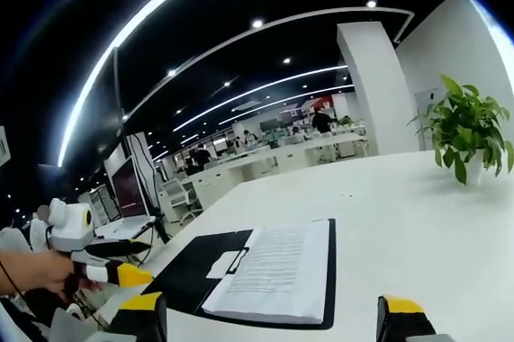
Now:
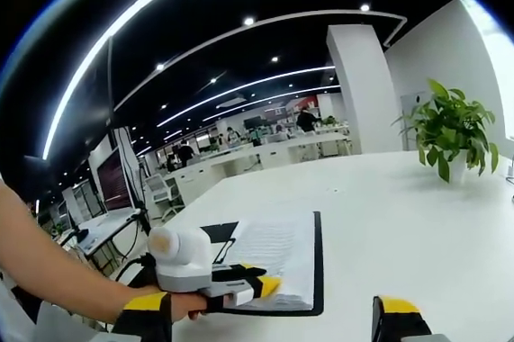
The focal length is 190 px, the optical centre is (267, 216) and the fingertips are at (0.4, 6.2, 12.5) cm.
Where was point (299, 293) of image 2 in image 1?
[308, 305]
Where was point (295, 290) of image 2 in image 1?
[305, 301]
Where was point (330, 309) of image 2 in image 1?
[340, 322]
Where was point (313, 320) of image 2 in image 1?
[323, 334]
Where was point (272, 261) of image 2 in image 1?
[282, 269]
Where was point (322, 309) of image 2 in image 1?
[332, 323]
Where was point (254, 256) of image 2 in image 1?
[265, 265]
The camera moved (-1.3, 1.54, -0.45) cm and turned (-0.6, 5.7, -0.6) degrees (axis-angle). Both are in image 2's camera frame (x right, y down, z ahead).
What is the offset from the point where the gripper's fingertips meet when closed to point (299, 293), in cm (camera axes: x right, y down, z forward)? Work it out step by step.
Match in image 1: (308, 305)
Lens distortion: too large to triangulate
Depth by eye ≈ 26.4 cm
Right of the camera ≈ 4.7 cm
Down from the camera ≈ 11.5 cm
From the fingertips = (right, down, depth) - fingertips = (4.7, 11.5, 26.4) - (0.4, 6.2, 12.5) = (4.3, 5.3, 13.9) cm
Between the fingers? no
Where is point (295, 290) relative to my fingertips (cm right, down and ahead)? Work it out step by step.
Match in image 1: (305, 301)
Lens distortion: too large to triangulate
Depth by eye ≈ 27.3 cm
Right of the camera ≈ 4.3 cm
Down from the camera ≈ 11.3 cm
From the fingertips = (right, down, depth) - fingertips = (4.3, 11.3, 27.3) - (0.4, 6.2, 12.5) = (3.9, 5.1, 14.8) cm
Between the fingers? no
